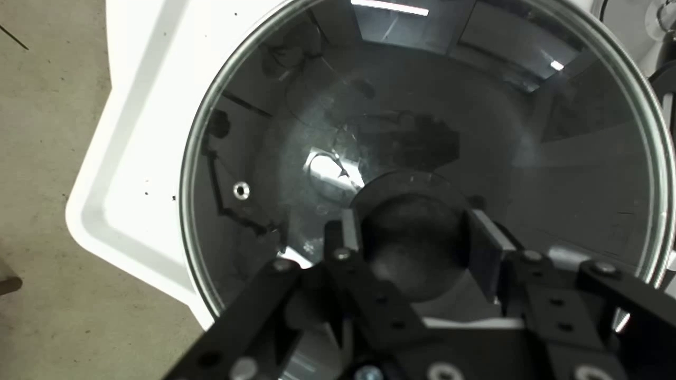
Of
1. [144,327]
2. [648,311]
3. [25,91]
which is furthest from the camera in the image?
[144,327]

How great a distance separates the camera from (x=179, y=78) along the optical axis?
0.312 meters

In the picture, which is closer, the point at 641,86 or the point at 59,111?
the point at 641,86

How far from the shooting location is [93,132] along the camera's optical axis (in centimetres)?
115.7

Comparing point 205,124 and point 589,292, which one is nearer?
point 589,292

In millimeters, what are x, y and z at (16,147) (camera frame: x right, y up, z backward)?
(-994, 134, -1192)

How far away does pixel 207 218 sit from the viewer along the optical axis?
206mm

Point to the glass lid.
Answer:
[423,95]

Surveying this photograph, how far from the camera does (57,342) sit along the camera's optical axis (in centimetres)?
133.4

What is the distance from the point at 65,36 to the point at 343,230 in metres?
1.313

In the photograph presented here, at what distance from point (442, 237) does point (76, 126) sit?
131.4cm

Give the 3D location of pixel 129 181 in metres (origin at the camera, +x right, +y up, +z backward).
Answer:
(-0.183, 0.009, -0.338)

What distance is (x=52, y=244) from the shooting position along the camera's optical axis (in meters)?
1.253

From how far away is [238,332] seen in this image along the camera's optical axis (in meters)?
0.090

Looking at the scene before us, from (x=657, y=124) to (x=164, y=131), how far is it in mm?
328

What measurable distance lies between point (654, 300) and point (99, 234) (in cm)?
37.5

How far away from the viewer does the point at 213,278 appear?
204mm

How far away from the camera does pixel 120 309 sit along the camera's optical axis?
128.2 centimetres
